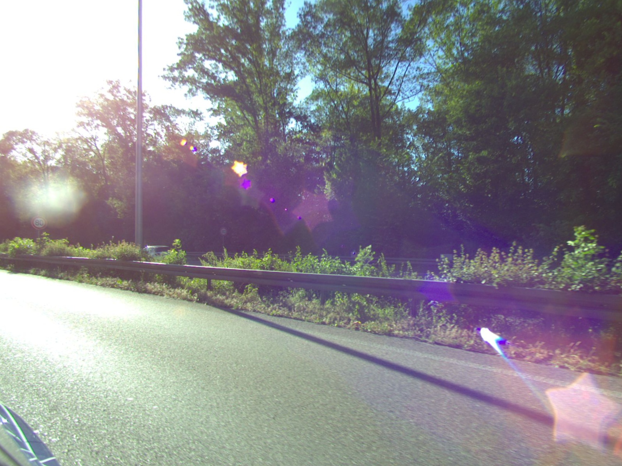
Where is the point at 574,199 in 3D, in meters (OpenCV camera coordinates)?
(13.24, -1.65, 19.06)

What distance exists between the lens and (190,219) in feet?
135

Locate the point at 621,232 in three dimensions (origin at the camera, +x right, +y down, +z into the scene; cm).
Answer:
(1467, -3, 1784)

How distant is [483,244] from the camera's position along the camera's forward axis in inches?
856

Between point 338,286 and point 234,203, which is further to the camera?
point 234,203

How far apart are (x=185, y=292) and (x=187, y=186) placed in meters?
31.7

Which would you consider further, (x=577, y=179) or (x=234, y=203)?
(x=234, y=203)

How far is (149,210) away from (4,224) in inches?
1820

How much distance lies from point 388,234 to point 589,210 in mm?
11272

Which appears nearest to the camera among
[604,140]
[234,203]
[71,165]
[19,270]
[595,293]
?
[595,293]

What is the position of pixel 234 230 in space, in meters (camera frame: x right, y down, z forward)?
(-7.10, -0.24, 36.63)

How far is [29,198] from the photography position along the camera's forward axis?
78.1 meters

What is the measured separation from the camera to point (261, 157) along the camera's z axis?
40.4 m

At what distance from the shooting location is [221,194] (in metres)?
36.1

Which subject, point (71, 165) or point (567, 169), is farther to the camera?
point (71, 165)

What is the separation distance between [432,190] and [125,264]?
1777 centimetres

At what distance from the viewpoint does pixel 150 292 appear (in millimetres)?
10736

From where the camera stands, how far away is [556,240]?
1938 centimetres

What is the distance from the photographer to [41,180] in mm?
81730

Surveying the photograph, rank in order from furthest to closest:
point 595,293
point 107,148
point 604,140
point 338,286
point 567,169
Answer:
point 107,148, point 567,169, point 604,140, point 338,286, point 595,293

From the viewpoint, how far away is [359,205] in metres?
26.2

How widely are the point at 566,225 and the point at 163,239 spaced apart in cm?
3902

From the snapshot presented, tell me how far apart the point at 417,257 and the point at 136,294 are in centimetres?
1871
